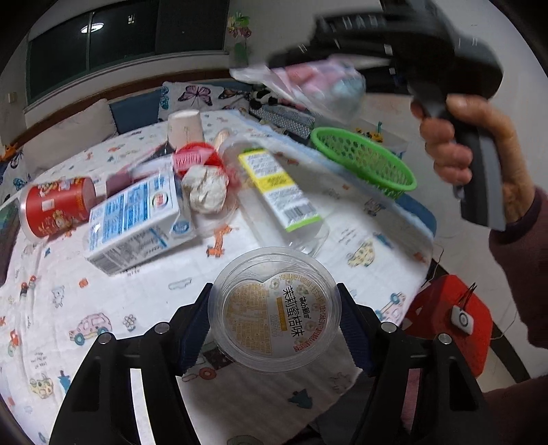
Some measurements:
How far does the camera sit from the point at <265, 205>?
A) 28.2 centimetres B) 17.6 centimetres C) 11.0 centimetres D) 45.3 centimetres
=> B)
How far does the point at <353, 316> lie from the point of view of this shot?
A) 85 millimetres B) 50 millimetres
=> A)
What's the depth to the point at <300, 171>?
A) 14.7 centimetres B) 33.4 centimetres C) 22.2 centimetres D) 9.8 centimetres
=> B)
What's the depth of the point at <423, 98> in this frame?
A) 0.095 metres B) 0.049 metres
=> A)
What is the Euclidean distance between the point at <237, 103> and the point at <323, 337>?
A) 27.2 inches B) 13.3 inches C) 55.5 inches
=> C)
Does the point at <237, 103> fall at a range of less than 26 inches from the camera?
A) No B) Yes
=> A)
